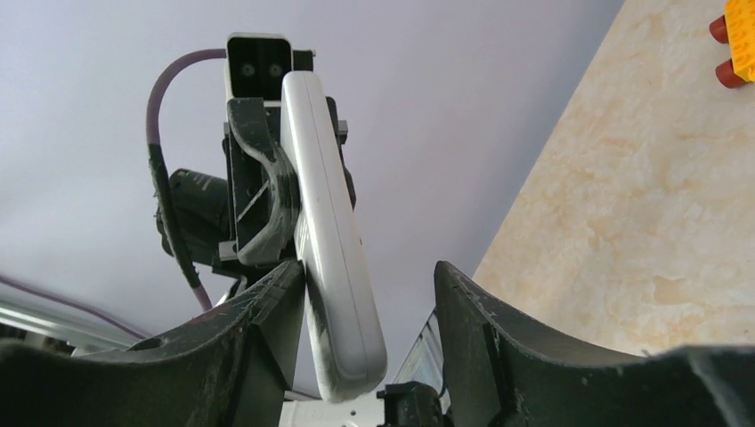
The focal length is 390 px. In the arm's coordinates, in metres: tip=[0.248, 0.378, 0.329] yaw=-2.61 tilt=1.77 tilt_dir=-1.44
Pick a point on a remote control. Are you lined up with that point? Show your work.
Remote control: at (336, 266)
Where the gripper would land if lowered straight down: (367, 269)
Offset right in the image ≈ 0.008 m (measured in the arm's xy plane; from this camera angle, the point appears left of the landing spot)
Offset up in the image ≈ -0.022 m
Image right, in the arm's axes = (cos(yaw), sin(yaw)) = (cos(-2.61), sin(-2.61)) = (-0.862, -0.507)
Image up, in the arm's axes = (-sin(yaw), cos(yaw)) = (0.507, -0.862)
Move = offset right × image right + offset up × image up = 0.008 × (-0.862, -0.507) + (-0.022) × (0.507, -0.862) = (-0.018, 0.015) m
Goal = tip + move = (0.248, 0.378) + (-0.018, 0.015) = (0.230, 0.393) m
Length of the move = √((-0.018)² + 0.015²) = 0.023 m
Lined up (within 0.02 m)? 0.023 ≥ 0.02, so no
